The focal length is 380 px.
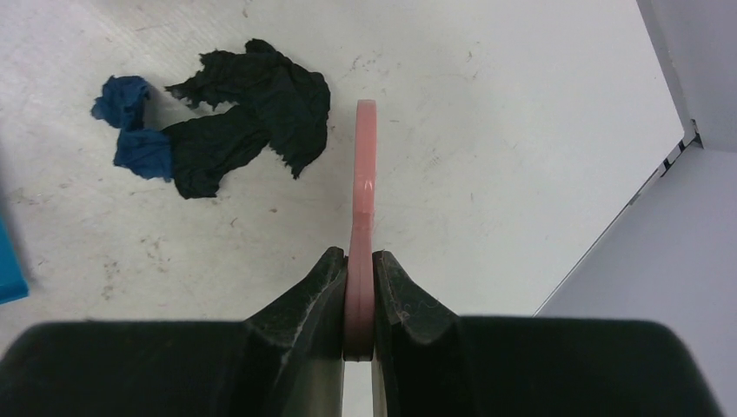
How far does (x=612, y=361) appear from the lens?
0.030 metres

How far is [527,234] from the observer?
386 mm

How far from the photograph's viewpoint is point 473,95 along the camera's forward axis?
31.3 cm

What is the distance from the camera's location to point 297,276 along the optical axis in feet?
0.994

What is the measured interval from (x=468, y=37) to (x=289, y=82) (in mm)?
150

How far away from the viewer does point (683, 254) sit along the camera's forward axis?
1.333 ft

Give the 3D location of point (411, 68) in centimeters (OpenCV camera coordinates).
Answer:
(3.5, -10.6, 28.6)

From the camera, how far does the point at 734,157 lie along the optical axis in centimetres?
43.2

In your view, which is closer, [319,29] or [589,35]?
[319,29]

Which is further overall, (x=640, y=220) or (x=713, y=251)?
(x=640, y=220)

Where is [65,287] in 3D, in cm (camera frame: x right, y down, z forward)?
(-19.5, 5.2, 24.2)

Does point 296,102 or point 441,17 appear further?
point 441,17

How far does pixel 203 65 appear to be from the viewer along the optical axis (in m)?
0.234

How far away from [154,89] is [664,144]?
20.11 inches

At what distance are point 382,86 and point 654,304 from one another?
371 millimetres

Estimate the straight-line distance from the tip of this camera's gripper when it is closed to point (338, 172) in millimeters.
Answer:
148

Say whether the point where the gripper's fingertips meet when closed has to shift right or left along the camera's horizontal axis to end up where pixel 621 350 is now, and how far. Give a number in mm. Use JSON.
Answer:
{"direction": "right", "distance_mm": 24}

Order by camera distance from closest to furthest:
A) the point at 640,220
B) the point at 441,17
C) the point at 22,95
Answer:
the point at 22,95
the point at 441,17
the point at 640,220

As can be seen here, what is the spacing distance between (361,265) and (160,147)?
0.174 meters

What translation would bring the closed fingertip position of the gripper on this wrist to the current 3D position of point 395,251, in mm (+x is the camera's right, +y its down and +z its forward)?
(29, 20, 182)

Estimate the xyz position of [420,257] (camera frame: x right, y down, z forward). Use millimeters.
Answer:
(49, 45, 343)

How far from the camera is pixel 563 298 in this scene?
0.455m

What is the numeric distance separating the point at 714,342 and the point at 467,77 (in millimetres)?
337

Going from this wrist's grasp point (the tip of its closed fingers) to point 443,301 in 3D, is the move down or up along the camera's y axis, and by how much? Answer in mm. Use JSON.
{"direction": "down", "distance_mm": 74}

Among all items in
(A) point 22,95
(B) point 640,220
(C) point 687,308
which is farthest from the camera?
(B) point 640,220

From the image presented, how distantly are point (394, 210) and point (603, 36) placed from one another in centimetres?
25.6

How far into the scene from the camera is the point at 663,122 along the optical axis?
0.414 m
